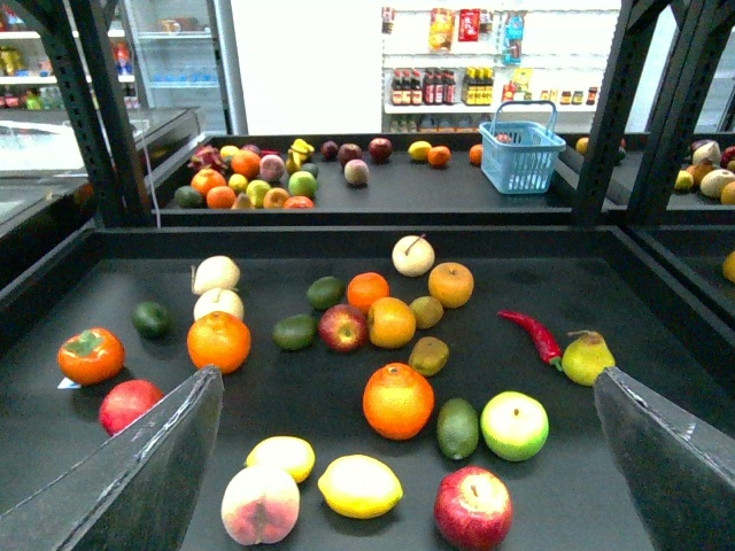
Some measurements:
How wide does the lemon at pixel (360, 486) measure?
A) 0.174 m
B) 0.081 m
B) 0.081 m

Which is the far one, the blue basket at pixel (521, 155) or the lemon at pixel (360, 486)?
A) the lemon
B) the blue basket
B) the blue basket

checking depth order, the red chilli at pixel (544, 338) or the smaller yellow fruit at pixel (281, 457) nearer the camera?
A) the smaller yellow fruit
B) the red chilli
A) the smaller yellow fruit

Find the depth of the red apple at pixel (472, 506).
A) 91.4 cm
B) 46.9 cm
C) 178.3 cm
B) 46.9 cm

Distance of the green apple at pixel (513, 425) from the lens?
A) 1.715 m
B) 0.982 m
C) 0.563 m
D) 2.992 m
C) 0.563 m

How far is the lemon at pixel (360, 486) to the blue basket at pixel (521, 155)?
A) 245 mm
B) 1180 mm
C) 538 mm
B) 1180 mm

